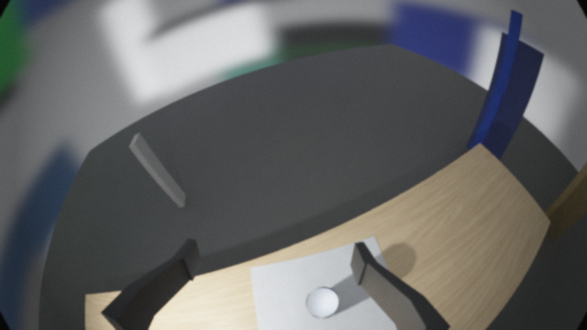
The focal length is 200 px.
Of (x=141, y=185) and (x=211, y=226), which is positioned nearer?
(x=211, y=226)

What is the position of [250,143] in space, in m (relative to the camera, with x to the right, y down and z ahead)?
(-0.493, -0.249, 2.314)

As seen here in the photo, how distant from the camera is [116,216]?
5.981ft

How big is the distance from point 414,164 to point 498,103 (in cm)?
103.8

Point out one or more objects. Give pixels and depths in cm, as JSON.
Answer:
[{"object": "can", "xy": [322, 302], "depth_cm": 31.9}]

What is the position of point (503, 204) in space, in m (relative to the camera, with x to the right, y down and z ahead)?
(0.767, 0.145, 0.447)

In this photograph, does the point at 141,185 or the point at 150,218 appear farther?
the point at 141,185

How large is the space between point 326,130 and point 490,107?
1768mm

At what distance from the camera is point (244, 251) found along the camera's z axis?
1421 mm

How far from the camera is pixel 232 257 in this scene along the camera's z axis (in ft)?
4.586

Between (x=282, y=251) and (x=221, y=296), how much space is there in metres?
0.219

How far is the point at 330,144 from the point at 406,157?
0.800 meters

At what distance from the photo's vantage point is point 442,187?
0.567 m

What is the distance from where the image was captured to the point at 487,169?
56.4 cm

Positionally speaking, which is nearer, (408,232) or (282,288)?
(282,288)

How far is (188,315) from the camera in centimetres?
40.8

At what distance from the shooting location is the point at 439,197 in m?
0.545

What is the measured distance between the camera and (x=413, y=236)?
48.5cm
